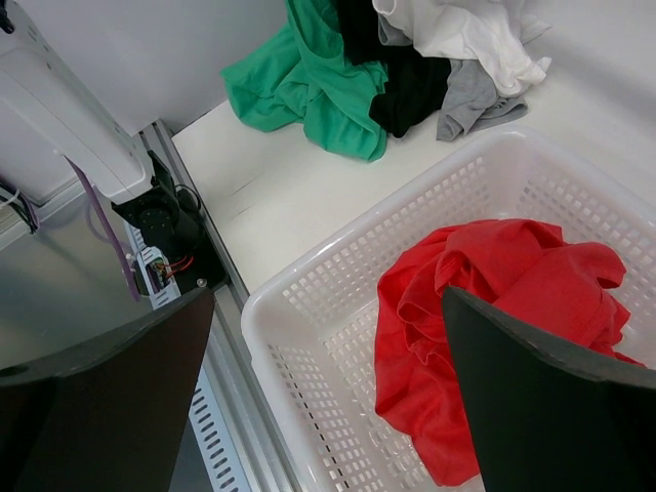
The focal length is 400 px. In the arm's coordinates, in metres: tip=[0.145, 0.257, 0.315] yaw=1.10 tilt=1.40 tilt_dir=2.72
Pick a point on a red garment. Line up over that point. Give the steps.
Red garment: pixel (518, 263)
Going straight down, the gripper lands at: (409, 401)
Error right in the image ≈ 0.100 m
Error up in the image ≈ 0.075 m
Image right, in the arm's axes = (cos(yaw), sin(yaw)) = (cos(1.10), sin(1.10)) = (0.454, 0.891)
Image up, in the arm's axes = (-sin(yaw), cos(yaw)) = (-0.891, 0.454)
Move = error right × image right + error up × image up = 0.100 × (0.454, 0.891) + 0.075 × (-0.891, 0.454) = (-0.021, 0.123) m
Target = tip + move = (0.145, 0.257) + (-0.021, 0.123) = (0.124, 0.380) m
Length of the move = √((-0.021)² + 0.123²) = 0.125 m
Lined up to begin with (within 0.02 m)? 0.125 ≥ 0.02, so no
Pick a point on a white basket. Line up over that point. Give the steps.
White basket: pixel (309, 325)
Going straight down, the gripper lands at: (409, 401)
Error right in the image ≈ -0.105 m
Error up in the image ≈ 0.087 m
Image right, in the arm's axes = (cos(yaw), sin(yaw)) = (cos(1.10), sin(1.10)) = (0.454, 0.891)
Image up, in the arm's axes = (-sin(yaw), cos(yaw)) = (-0.891, 0.454)
Move = error right × image right + error up × image up = -0.105 × (0.454, 0.891) + 0.087 × (-0.891, 0.454) = (-0.125, -0.054) m
Target = tip + move = (0.145, 0.257) + (-0.125, -0.054) = (0.020, 0.203) m
Length of the move = √((-0.125)² + (-0.054)²) = 0.136 m
Lined up to begin with (within 0.02 m)? 0.136 ≥ 0.02, so no
